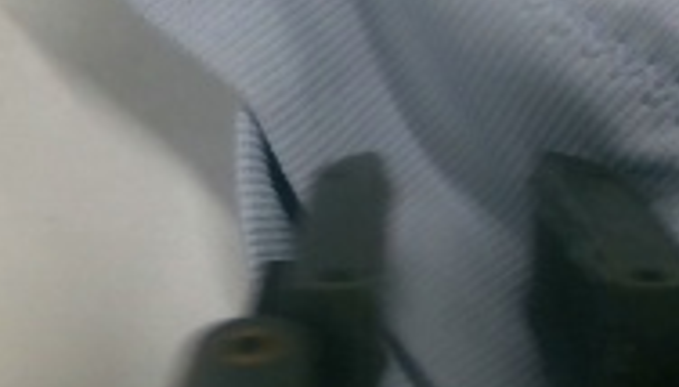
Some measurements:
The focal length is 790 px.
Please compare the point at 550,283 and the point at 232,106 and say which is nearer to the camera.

point at 550,283

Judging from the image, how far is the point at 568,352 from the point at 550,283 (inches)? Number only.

0.3

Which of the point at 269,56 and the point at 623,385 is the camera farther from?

point at 269,56

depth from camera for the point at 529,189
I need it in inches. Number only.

3.6

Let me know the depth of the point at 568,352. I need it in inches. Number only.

3.1

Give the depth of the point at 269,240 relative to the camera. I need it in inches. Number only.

4.1

